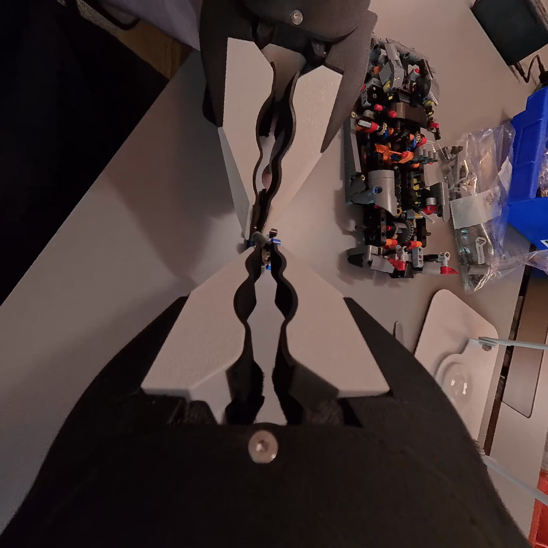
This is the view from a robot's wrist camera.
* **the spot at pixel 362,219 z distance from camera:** 0.30 metres.
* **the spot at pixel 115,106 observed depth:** 0.24 metres.
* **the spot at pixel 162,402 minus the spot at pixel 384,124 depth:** -0.22 metres.
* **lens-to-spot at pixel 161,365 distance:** 0.07 metres.
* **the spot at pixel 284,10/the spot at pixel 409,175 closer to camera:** The spot at pixel 284,10.
